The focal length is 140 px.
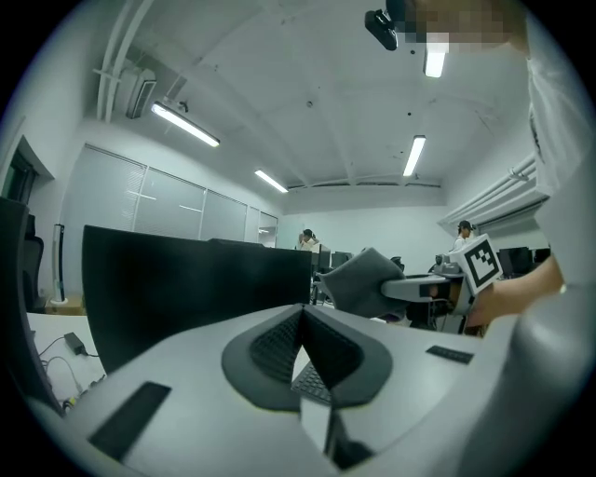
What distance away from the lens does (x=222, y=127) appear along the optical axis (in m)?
2.31

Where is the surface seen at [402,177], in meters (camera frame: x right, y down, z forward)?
(2.984, -1.709, 3.378)

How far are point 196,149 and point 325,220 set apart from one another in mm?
3870

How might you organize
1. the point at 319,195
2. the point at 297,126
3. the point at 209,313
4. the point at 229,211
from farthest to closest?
the point at 319,195 → the point at 229,211 → the point at 297,126 → the point at 209,313

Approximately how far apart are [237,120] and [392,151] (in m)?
3.42

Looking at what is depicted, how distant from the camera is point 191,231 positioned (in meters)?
2.25

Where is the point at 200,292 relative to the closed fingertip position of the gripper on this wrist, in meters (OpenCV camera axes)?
(-0.184, 0.046, 0.100)

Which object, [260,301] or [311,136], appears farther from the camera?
[311,136]

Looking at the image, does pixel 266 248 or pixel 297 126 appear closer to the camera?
pixel 266 248

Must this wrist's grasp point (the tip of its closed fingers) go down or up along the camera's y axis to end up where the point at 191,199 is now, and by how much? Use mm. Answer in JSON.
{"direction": "up", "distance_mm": 744}

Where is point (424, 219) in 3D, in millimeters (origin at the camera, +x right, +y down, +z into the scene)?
(3632, -493, 3314)

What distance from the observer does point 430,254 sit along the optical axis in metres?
3.11

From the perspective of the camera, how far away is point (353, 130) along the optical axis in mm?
2301

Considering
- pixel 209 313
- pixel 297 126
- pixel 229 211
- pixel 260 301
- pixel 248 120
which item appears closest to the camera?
pixel 209 313

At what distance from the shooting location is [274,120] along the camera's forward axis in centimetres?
228.5

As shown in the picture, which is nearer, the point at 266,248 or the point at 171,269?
the point at 171,269

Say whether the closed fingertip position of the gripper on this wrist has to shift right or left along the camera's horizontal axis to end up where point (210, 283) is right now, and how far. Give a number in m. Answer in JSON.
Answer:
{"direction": "left", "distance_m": 0.171}

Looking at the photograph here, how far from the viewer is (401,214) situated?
359.6 cm

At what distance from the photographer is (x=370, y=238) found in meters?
3.82

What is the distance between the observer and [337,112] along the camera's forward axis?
1934mm

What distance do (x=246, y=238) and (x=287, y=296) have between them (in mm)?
3435

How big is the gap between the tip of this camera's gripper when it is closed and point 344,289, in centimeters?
12.2

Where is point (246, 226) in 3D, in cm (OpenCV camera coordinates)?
(-140.1, -24.6, 353.9)

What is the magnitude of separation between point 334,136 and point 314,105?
0.72 m

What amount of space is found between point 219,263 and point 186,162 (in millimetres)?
3069

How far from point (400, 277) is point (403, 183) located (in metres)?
4.88

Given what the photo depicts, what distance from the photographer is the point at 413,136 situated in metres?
2.03
